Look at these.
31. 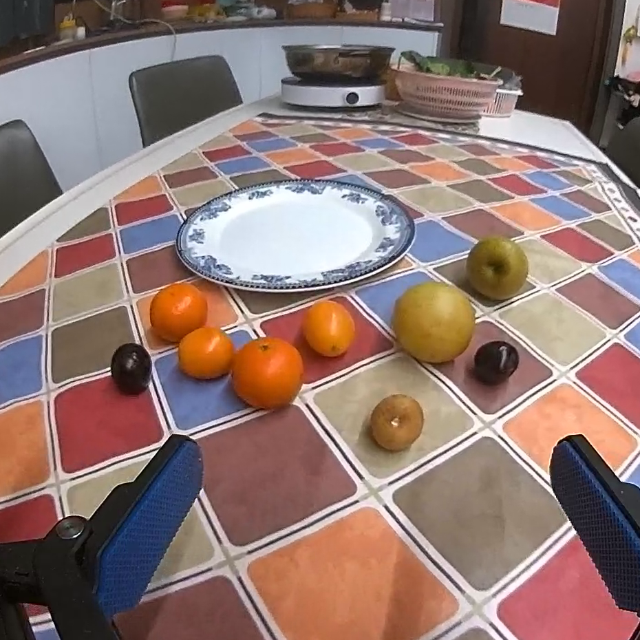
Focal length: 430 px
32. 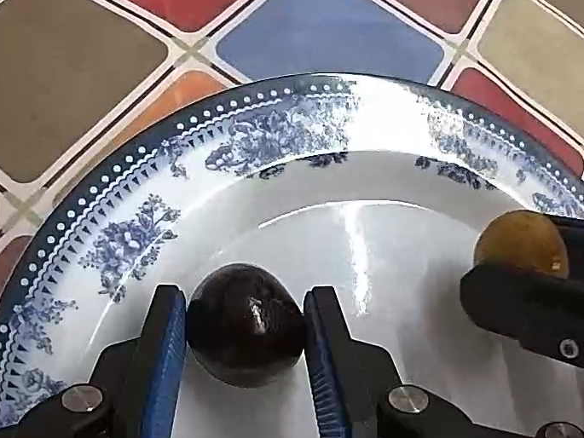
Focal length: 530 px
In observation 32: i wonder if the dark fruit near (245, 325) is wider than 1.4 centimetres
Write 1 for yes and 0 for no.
1
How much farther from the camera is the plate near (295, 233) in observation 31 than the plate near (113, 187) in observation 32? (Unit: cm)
25.2
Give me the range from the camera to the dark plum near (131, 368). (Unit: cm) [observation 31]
21.9
